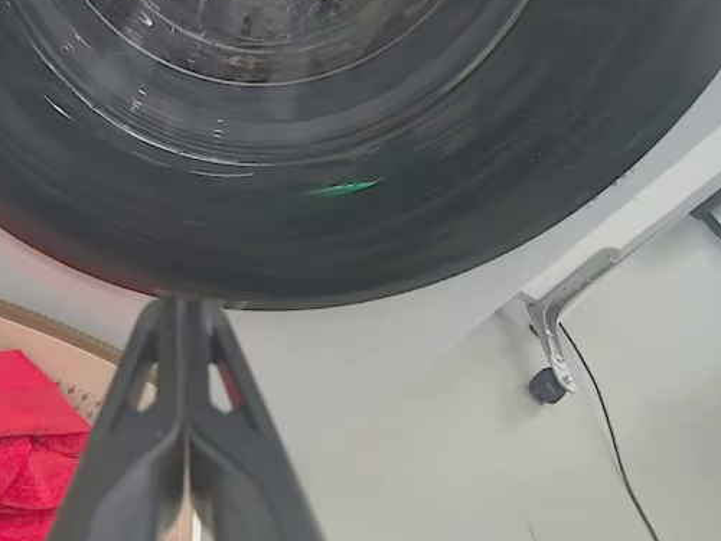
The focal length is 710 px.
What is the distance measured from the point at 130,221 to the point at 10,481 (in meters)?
0.179

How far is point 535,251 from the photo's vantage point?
0.480 meters

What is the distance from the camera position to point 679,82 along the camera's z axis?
0.366 meters

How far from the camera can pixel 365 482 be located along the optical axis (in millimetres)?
808

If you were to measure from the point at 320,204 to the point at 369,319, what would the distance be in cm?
12.2

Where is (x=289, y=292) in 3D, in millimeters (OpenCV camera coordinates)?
(-43, 14, 427)

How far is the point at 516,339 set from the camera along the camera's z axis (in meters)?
1.353

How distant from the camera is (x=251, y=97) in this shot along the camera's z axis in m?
0.419

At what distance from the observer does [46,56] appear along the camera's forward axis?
35.4 cm

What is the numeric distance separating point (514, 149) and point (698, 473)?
4.228 ft

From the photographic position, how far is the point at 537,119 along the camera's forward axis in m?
0.387

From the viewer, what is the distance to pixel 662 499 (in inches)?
51.39

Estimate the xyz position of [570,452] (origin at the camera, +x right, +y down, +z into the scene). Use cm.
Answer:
(30.7, 27.8, 119.3)

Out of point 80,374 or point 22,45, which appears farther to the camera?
point 80,374

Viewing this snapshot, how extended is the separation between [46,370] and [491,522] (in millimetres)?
636

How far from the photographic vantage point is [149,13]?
393mm

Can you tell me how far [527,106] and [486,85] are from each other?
0.022 m

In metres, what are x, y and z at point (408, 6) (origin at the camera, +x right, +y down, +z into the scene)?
(0.025, -0.143, 0.397)

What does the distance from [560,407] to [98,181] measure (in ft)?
3.481
